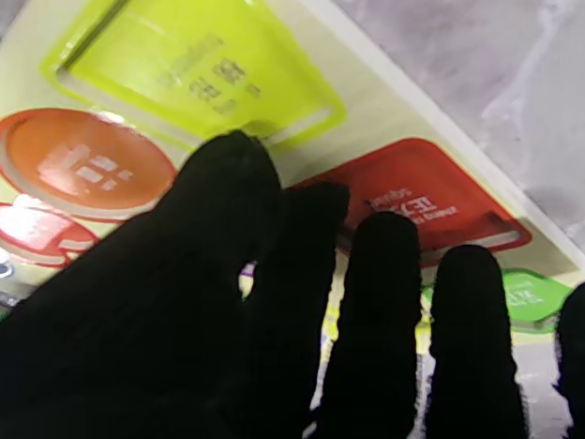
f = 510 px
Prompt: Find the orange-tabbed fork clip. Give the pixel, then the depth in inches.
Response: This photo doesn't show any orange-tabbed fork clip.

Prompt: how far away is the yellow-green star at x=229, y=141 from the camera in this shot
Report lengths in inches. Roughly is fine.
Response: I can't see the yellow-green star here.

